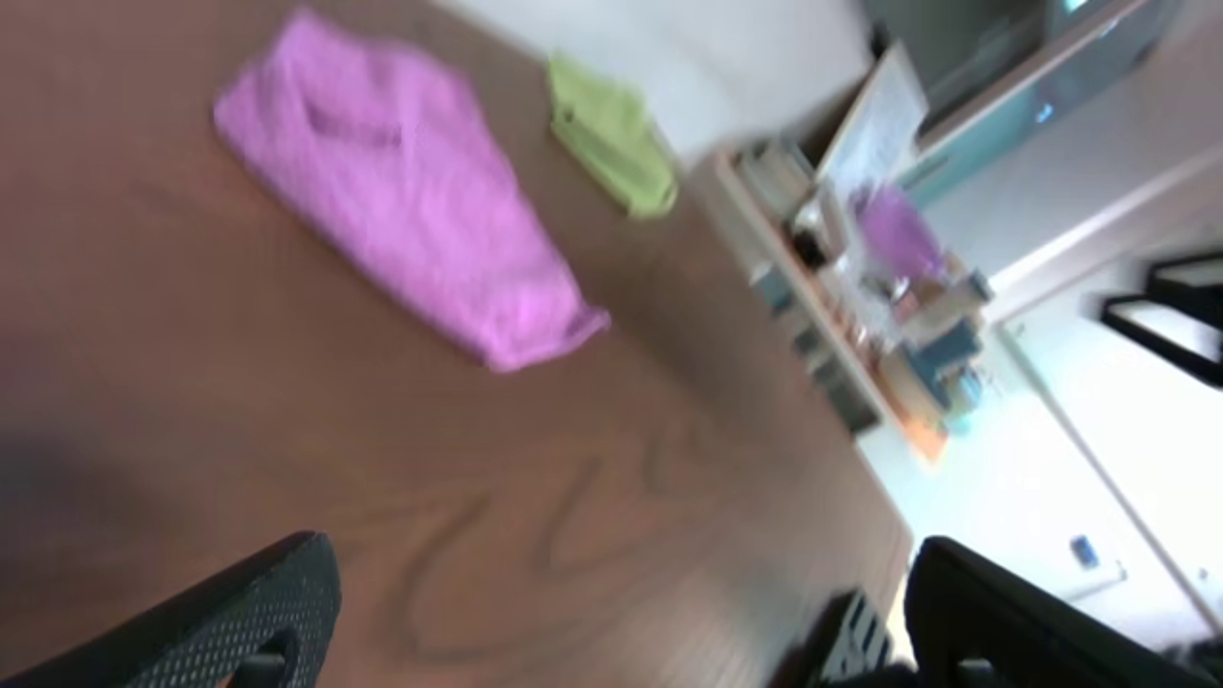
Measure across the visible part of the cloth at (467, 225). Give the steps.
Physical span ≈ 28.5 cm
Opposite edges: (273, 45), (588, 338)
Span in the image = √((588 − 273)² + (338 − 45)²) = 430 px
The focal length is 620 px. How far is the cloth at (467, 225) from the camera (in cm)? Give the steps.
Depth = focal length × physical span / span in the image = 620 × 28.5 / 430 = 41.1 cm
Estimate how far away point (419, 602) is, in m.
0.27
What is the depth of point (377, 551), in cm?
27.0
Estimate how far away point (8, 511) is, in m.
0.19
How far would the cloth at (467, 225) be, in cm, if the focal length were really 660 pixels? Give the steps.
Depth = focal length × physical span / span in the image = 660 × 28.5 / 430 = 43.7 cm
